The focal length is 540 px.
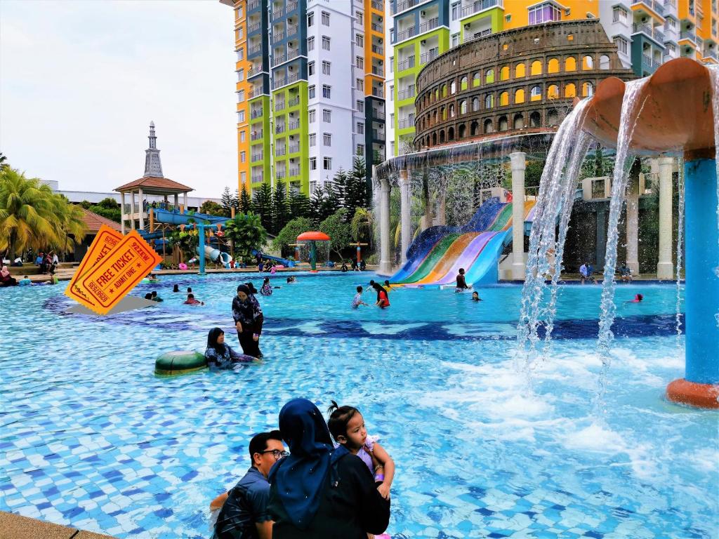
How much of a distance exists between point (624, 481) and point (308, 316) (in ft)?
37.2

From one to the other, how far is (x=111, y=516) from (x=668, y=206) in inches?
958

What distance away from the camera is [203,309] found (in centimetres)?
1712

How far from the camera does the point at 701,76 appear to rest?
16.5 feet

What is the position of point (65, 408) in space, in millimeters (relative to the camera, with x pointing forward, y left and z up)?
(6684, 3646, -1729)

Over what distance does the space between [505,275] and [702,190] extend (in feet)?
59.3

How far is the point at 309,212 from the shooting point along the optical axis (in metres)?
52.1

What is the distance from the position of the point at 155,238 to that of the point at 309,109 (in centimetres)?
2442

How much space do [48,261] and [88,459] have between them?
3310 centimetres

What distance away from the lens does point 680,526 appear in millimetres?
3740

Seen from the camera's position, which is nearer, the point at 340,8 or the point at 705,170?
the point at 705,170

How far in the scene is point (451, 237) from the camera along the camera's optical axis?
26.3 meters

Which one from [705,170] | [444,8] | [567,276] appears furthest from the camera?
[444,8]

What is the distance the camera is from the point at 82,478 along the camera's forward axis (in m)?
4.70

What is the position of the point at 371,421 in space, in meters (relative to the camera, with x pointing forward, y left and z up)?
(6.01, -0.14, -1.70)

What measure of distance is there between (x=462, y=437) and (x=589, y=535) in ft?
6.28

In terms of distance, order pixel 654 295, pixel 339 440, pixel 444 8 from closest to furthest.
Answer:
pixel 339 440 → pixel 654 295 → pixel 444 8

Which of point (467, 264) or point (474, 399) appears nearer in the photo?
point (474, 399)

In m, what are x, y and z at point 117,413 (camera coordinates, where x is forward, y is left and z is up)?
(6.50, 2.92, -1.73)

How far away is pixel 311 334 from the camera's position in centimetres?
1210

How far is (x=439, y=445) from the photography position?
5312mm

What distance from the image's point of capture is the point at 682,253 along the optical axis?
2316cm
